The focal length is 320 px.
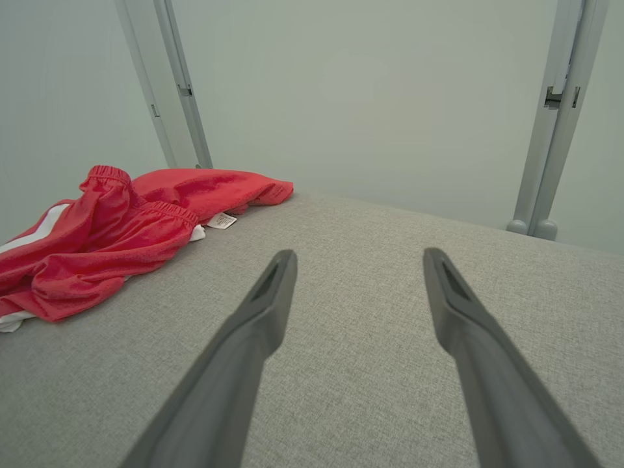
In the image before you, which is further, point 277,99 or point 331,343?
point 277,99

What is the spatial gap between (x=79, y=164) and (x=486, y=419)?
1007mm

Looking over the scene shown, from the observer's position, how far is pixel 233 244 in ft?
1.26

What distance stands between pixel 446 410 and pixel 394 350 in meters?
0.05

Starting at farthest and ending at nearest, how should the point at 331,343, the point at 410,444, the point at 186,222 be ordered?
the point at 186,222, the point at 331,343, the point at 410,444

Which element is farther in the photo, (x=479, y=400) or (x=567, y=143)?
(x=567, y=143)

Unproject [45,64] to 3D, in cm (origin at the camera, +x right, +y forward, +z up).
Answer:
(-58.3, 73.6, 37.3)

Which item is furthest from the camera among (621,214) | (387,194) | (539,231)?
(387,194)

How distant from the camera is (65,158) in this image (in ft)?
2.66

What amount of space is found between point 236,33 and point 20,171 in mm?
582

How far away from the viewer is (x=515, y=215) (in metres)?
0.61

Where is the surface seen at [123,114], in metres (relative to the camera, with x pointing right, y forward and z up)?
(-0.491, 0.881, 0.315)

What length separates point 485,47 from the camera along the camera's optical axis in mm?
516

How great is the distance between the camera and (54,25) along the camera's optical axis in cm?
72.6

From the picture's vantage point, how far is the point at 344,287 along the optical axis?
291 millimetres

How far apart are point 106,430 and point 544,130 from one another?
0.70 metres

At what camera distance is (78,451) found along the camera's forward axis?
0.697 ft

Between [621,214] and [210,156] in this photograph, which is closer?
[621,214]

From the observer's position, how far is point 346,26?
640mm

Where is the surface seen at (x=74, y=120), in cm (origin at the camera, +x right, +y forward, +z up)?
(-56.2, 80.5, 27.0)

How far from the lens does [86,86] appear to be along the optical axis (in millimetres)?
804

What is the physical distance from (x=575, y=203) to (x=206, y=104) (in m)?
0.97

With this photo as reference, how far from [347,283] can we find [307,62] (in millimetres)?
618
